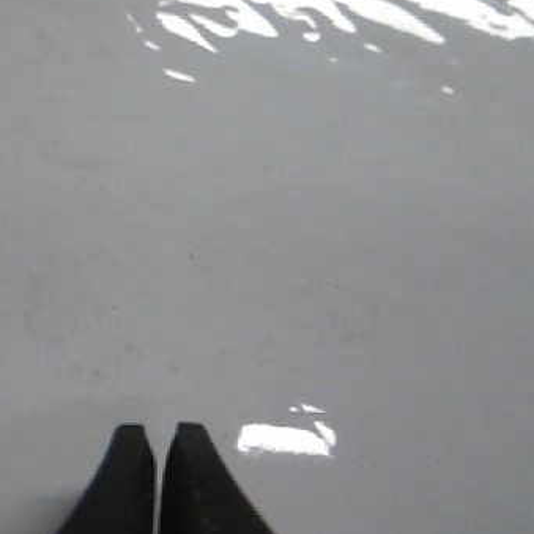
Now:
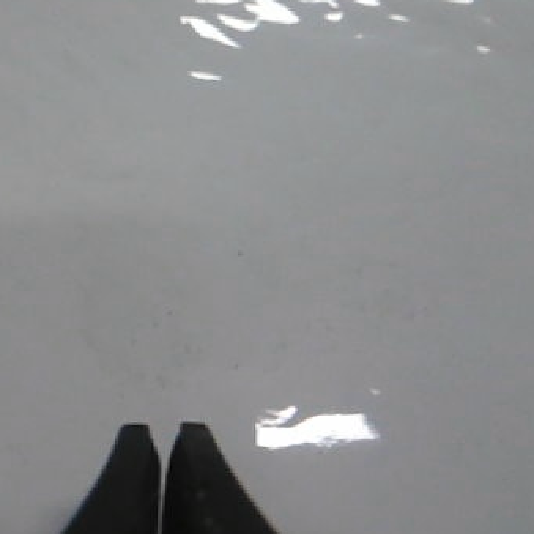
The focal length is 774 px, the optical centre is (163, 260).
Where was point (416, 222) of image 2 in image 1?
[365, 248]
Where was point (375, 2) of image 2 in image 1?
[353, 28]
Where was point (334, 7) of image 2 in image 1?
[313, 27]
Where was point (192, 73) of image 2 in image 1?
[167, 71]
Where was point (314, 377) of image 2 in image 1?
[250, 387]
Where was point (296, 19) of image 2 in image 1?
[275, 33]
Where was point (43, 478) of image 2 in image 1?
out of view
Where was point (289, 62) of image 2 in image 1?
[262, 74]
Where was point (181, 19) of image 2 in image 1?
[161, 15]
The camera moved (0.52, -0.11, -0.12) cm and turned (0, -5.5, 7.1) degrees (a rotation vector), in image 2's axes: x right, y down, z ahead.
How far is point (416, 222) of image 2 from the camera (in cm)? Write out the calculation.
In image 1: (365, 248)
Lens distortion: small
Corrected for the turn = (365, 248) rotated by (0, 5.5, -7.1) degrees = (443, 217)
Disparity in x = 443 - 416 = 27 px
Pixels from centre = 443 - 163 = 280 px
Depth = (focal length * move right - pixels from centre * move ahead) / disparity = (774 * 0.52 - 280 * (-0.12)) / 27 = (402.48 - (-33.6)) / 27 = 436.08 / 27 = 16.2 cm
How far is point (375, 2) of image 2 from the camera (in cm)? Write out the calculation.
In image 1: (353, 28)
Lens distortion: small
Corrected for the turn = (353, 28) rotated by (0, 5.5, -7.1) degrees = (402, -5)
Disparity in x = 402 - 375 = 27 px
Pixels from centre = 402 - 163 = 239 px
Depth = (focal length * move right - pixels from centre * move ahead) / disparity = (774 * 0.52 - 239 * (-0.12)) / 27 = (402.48 - (-28.68)) / 27 = 431.16 / 27 = 16.0 cm
